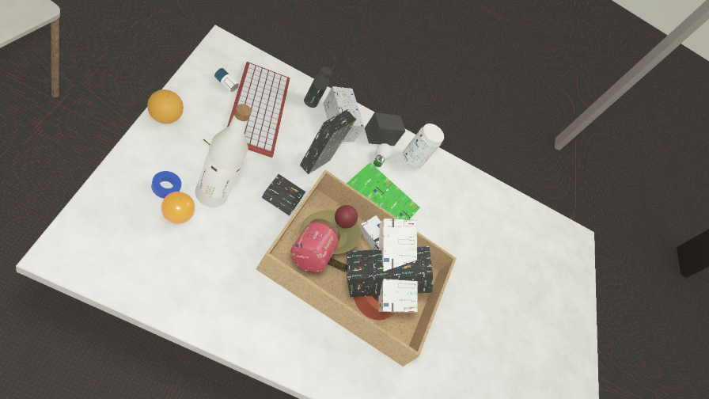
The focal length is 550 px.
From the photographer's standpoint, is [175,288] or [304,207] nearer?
[175,288]

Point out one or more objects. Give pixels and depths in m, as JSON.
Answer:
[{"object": "box", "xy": [384, 129], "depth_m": 1.561}]

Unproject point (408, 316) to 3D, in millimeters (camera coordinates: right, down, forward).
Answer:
(130, 281, 1333)

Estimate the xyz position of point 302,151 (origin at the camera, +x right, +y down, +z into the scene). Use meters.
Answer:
(-0.139, -0.128, 1.484)

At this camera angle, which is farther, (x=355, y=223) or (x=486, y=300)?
(x=486, y=300)

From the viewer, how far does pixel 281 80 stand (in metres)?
1.573

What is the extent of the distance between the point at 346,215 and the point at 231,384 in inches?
40.65

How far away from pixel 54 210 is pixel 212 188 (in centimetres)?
119.0

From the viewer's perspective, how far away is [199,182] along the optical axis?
1.244m

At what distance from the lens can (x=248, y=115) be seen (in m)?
1.073

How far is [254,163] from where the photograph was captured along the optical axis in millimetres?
1396

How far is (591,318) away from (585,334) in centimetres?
6.7

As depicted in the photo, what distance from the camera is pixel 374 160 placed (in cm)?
154.1

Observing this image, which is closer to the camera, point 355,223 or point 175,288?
point 175,288

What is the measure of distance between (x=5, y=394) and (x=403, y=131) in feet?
4.802

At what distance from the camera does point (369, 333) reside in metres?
1.222

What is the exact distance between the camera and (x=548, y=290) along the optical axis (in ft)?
5.188

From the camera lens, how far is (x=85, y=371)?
183.7 centimetres
